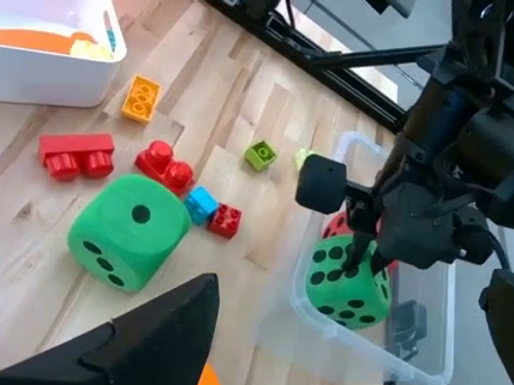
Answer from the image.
On which side, left or right, of the fingers is the red block near [169, 172]? -> With the gripper as reference, the red block near [169, 172] sits to the left.
How far are the gripper fingertips from the blue block near [201, 204] (millimeters)? -> Right now, the blue block near [201, 204] is 354 mm from the gripper tips.
How far in front of the tool tip does the red block near [169, 172] sit along the gripper's axis, ignoring sideways offset (millimeters)? -> Along the gripper's pointing direction, the red block near [169, 172] lies ahead of the fingertips by 329 mm.
